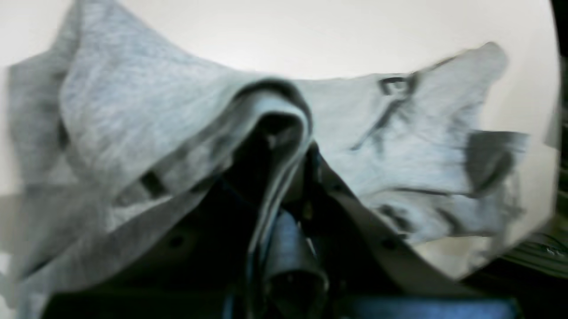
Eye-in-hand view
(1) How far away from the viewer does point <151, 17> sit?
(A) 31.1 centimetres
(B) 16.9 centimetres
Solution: B
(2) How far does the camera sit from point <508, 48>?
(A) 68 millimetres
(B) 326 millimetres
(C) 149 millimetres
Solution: B
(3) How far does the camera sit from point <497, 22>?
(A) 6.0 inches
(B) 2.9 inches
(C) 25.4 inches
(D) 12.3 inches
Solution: D
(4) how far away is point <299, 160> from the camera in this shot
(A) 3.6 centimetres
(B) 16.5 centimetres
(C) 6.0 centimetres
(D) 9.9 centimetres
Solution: D
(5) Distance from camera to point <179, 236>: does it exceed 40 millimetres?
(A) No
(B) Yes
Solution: B
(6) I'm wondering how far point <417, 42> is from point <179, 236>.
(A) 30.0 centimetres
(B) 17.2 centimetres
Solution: A
